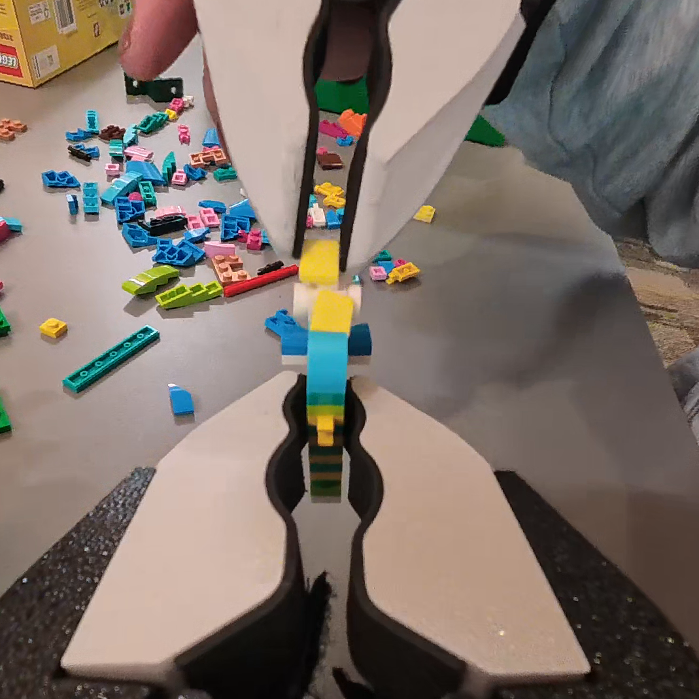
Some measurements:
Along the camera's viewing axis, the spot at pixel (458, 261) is 34.4 centimetres out.
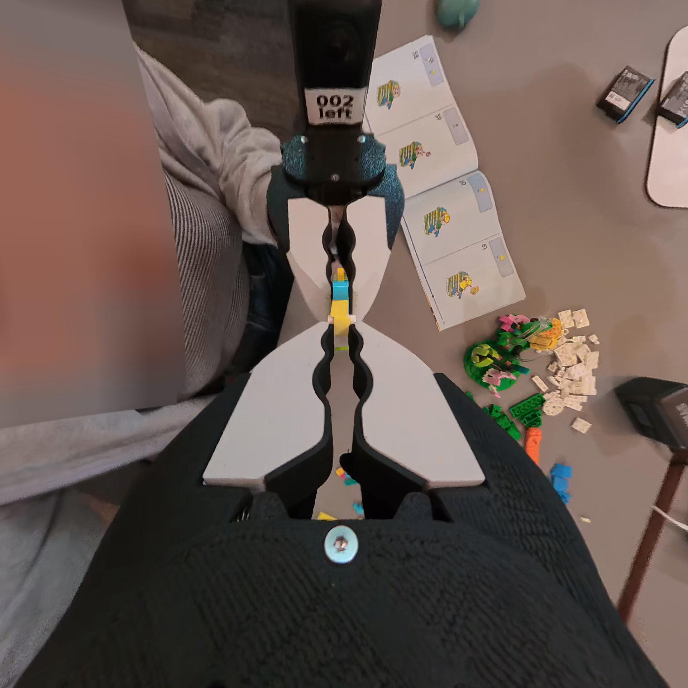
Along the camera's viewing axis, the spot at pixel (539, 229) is 39.9 centimetres out.
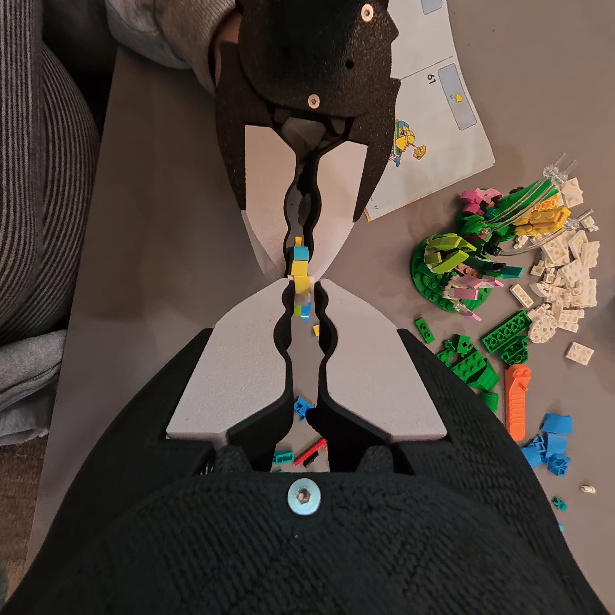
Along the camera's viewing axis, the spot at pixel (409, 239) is 25.0 centimetres out.
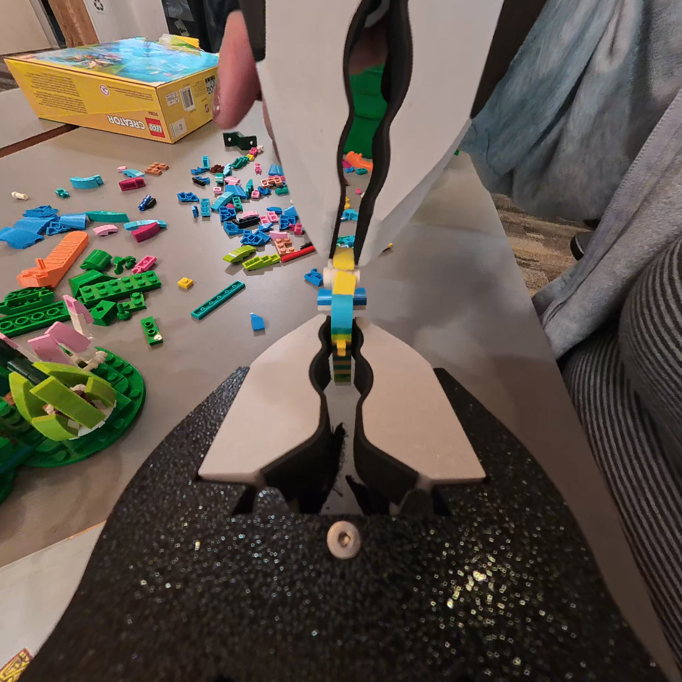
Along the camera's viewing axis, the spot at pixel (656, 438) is 15.6 centimetres out.
